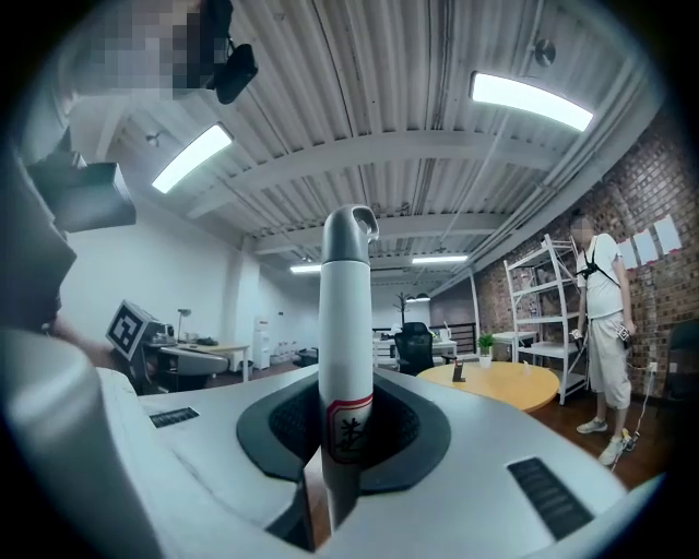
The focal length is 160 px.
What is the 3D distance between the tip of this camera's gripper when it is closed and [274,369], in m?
6.525

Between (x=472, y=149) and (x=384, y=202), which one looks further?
(x=384, y=202)

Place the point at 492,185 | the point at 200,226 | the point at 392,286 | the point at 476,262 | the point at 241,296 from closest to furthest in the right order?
the point at 492,185, the point at 200,226, the point at 241,296, the point at 476,262, the point at 392,286

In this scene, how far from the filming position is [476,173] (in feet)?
8.557

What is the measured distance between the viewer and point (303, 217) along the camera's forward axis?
14.354ft

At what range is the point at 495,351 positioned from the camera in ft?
14.502

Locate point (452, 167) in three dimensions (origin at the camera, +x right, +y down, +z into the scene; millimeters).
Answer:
(2041, -2240, 2608)

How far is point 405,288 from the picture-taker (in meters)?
9.626

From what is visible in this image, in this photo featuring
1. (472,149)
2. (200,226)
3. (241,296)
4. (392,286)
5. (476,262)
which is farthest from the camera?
(392,286)

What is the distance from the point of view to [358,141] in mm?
2128

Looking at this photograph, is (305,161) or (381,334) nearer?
(305,161)

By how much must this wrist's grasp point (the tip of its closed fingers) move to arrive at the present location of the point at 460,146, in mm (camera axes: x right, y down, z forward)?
(1619, -2002, 1654)

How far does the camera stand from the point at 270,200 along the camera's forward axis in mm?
3591

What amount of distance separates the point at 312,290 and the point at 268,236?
504.5cm

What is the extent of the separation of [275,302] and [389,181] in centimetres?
622.9

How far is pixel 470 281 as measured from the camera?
262.81 inches

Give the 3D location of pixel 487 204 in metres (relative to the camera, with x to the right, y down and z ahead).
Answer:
(3.694, -2.032, 3.467)

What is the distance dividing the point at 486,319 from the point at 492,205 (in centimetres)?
443.4

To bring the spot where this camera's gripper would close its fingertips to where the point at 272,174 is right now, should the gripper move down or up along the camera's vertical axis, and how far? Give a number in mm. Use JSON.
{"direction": "up", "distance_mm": 1865}

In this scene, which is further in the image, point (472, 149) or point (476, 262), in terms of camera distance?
point (476, 262)

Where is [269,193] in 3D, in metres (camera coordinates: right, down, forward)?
(-1.860, -2.011, 3.381)

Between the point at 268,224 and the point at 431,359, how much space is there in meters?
5.453

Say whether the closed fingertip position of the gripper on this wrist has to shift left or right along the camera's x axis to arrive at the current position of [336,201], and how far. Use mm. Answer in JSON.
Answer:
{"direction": "left", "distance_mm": 297}

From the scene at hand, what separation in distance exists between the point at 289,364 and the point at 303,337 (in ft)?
7.863

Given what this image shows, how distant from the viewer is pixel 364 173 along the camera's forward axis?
2.939 m

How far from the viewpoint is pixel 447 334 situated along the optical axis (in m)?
4.073

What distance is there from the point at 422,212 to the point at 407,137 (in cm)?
239.4
